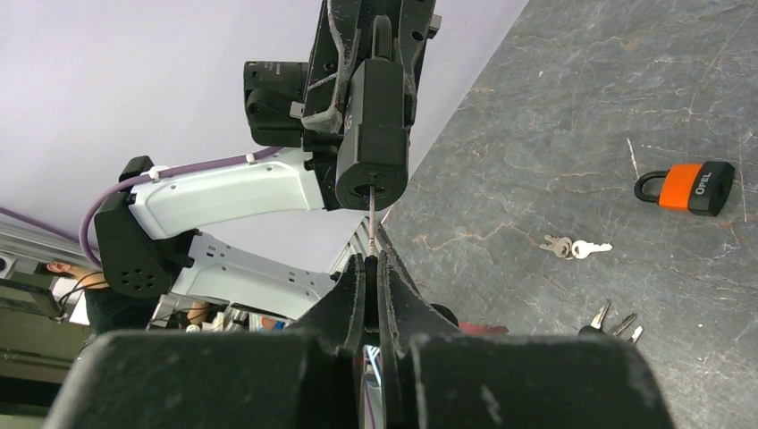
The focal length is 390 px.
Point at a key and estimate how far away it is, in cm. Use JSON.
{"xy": [583, 248], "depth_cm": 41.6}
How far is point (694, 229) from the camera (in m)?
0.338
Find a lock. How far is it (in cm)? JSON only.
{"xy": [695, 188], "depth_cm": 32.7}
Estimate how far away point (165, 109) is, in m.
0.654
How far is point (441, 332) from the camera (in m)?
0.074
